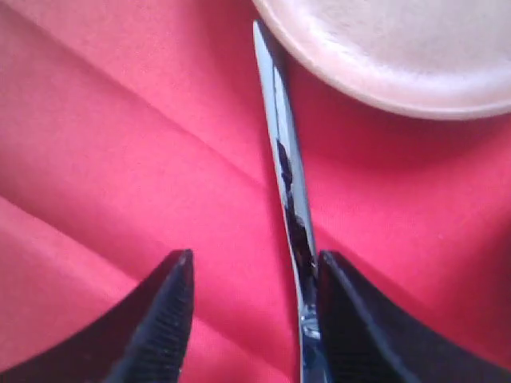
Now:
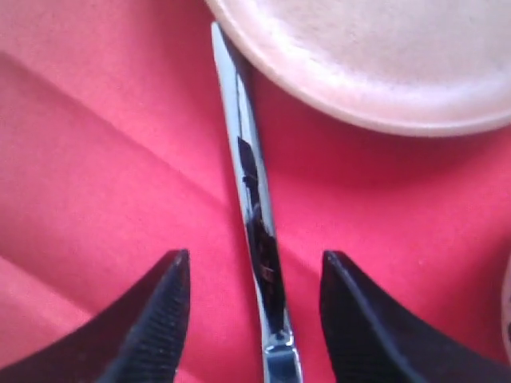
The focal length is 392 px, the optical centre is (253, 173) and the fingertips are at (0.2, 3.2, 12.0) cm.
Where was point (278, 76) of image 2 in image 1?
[314, 67]
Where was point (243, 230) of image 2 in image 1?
[281, 208]
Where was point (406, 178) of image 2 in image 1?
[427, 159]
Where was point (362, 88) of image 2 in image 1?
[390, 78]
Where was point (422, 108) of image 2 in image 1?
[442, 95]
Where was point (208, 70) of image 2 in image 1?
[251, 65]
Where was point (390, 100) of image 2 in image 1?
[414, 88]
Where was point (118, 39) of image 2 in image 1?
[170, 37]
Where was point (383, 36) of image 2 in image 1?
[407, 31]
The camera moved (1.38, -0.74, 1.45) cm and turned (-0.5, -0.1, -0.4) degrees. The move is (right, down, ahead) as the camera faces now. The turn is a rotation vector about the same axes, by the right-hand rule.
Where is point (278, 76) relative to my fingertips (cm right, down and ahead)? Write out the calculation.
Match in image 1: (314, 67)
Lens distortion: small
Without the rotation = (314, 67) rotated by (0.5, 0.1, 0.4) degrees = (316, 64)
Parallax in x = 316 − 278 = 38 px
Pixels from centre = 316 − 253 = 63 px
Depth = (focal length × move right − pixels from centre × move ahead) / parallax = (392 × 1.38 − 63 × 1.45) / 38 = (540.96 − 91.35) / 38 = 449.61 / 38 = 11.8 cm
Right of the camera = (x − centre x) × depth / focal length = (278 − 253) × 11.8 / 392 = 0.8 cm
Down from the camera = (y − centre y) × depth / focal length = (76 − 173) × 11.8 / 392 = -2.9 cm
From the fingertips = (right, down, depth) − fingertips = (0.8, -2.9, 11.8) − (0.2, 3.2, 12.0) = (0.6, -6.1, -0.2) cm
Would closing now pinch that exact spot? no
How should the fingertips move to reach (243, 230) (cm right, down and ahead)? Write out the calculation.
Match in image 1: (281, 208)
Lens distortion: small
Without the rotation = (281, 208) rotated by (0.5, 0.1, 0.4) degrees = (281, 205)
Parallax in x = 281 − 243 = 38 px
Pixels from centre = 281 − 253 = 28 px
Depth = (focal length × move right − pixels from centre × move ahead) / parallax = (392 × 1.38 − 28 × 1.45) / 38 = (540.96 − 40.6) / 38 = 500.36 / 38 = 13.2 cm
Right of the camera = (x − centre x) × depth / focal length = (243 − 253) × 13.2 / 392 = -0.3 cm
Down from the camera = (y − centre y) × depth / focal length = (230 − 173) × 13.2 / 392 = 1.9 cm
From the fingertips = (right, down, depth) − fingertips = (-0.3, 1.9, 13.2) − (0.2, 3.2, 12.0) = (-0.5, -1.3, 1.2) cm
Would closing now pinch that exact spot? no
